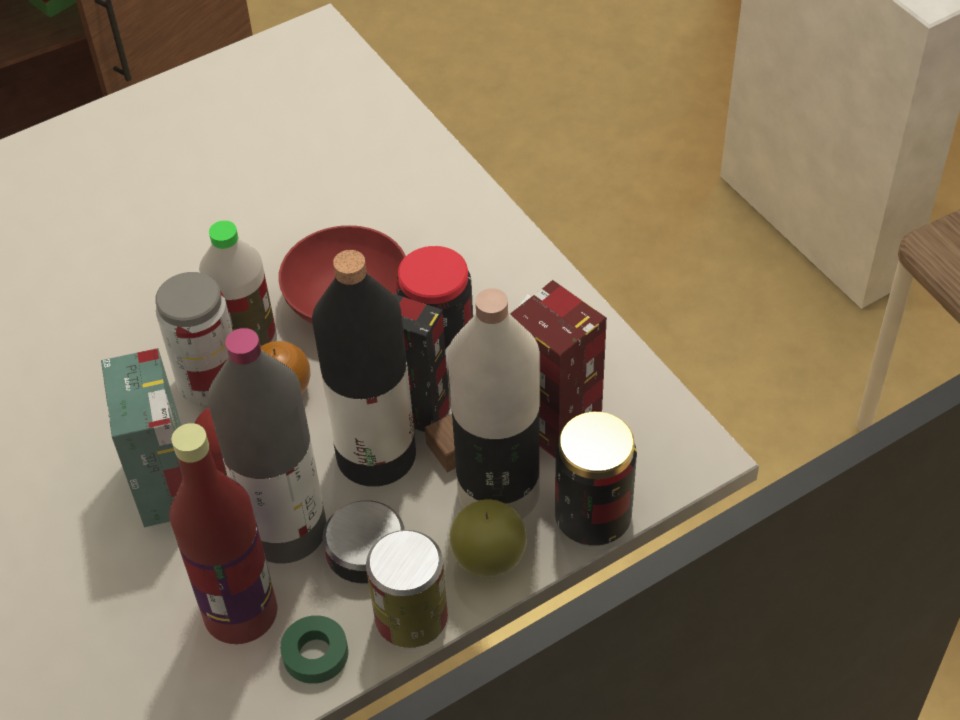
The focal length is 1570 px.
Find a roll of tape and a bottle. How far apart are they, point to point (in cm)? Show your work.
Roll of tape: pixel (309, 633), depth ≈ 156.8 cm
Bottle: pixel (240, 281), depth ≈ 171.0 cm
Gap across the image ≈ 37.0 cm
Depth gap = 171.0 - 156.8 = 14.2 cm
Straight-line distance = sqrt(gap across the image^2 + depth gap^2) = sqrt(37.0^2 + 14.2^2) = 39.6 cm
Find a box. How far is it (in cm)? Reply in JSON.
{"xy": [565, 357], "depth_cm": 157.8}
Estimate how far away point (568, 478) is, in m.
1.558
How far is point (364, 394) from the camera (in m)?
1.569
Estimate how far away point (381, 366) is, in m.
1.544
